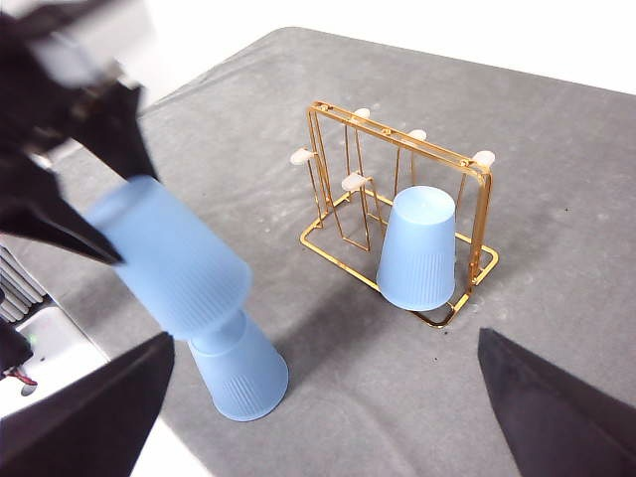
The standing cup at (x=239, y=373) lies at a distance from the spot at pixel (x=279, y=339) of about 4.3 inches.
The held cup at (x=174, y=253) lies at a distance from the cupholder at (x=397, y=137) of about 9.9 inches.
The spot at pixel (x=126, y=345) lies at a distance from the spot at pixel (x=120, y=447) of about 19.4 inches.
The spot at pixel (x=390, y=164) lies at a distance from the spot at pixel (x=450, y=186) of about 4.1 inches.
The spot at pixel (x=537, y=64) lies at a distance from the spot at pixel (x=172, y=439) of about 31.0 inches.
Between the held cup at (x=174, y=253) and the spot at pixel (x=390, y=164), the one that comes first in depth is the held cup at (x=174, y=253).
